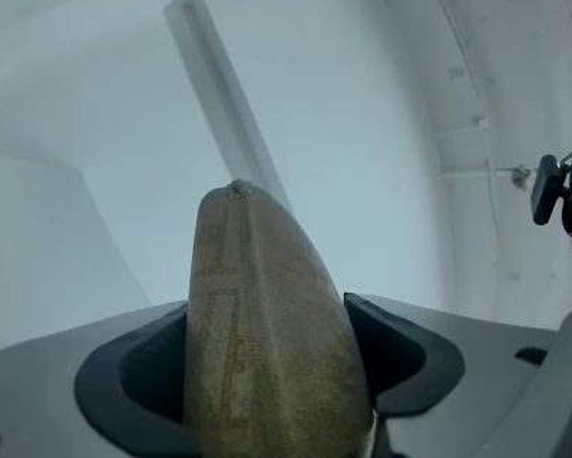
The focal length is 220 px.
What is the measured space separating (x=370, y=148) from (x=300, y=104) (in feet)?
1.74

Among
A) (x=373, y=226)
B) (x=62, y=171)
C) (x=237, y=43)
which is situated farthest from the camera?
(x=373, y=226)

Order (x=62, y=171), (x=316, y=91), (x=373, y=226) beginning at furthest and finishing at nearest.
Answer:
(x=373, y=226) > (x=316, y=91) > (x=62, y=171)

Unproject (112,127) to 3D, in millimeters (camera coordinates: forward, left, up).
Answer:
(660, 707, 392)

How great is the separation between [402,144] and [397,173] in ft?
0.71

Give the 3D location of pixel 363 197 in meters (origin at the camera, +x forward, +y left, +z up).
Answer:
(1.207, -0.443, 0.171)

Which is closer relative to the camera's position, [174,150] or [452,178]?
[174,150]

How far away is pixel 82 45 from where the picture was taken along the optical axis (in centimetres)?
48.9

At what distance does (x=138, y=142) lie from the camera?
0.73m

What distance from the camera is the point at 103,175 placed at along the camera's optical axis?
2.247 feet

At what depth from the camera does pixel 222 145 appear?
0.91 meters

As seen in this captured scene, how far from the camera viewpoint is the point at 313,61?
0.91 meters

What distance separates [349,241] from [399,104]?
1.05 metres

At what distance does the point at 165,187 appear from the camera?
2.693 feet

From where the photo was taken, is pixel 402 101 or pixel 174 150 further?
pixel 402 101

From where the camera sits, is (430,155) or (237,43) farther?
(430,155)

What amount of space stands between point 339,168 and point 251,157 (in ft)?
1.48

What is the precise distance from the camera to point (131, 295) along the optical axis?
0.79 m

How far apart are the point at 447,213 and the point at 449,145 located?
65.9 centimetres

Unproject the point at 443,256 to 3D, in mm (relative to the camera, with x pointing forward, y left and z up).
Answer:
(1963, -1559, -317)

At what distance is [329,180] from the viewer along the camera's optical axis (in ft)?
3.47

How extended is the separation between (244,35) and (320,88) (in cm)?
45.4

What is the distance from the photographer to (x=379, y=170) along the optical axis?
1.25 m
